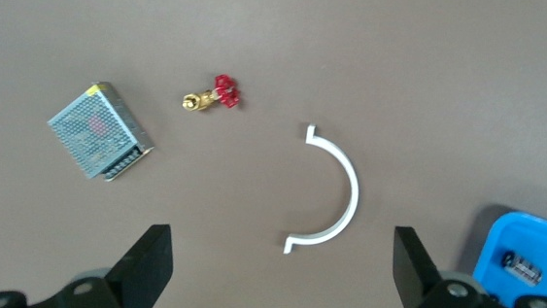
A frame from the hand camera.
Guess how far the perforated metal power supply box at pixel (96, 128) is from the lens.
57.3 centimeters

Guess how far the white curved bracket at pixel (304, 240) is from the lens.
56.6 centimeters

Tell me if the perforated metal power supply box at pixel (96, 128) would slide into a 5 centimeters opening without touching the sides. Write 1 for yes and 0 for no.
0

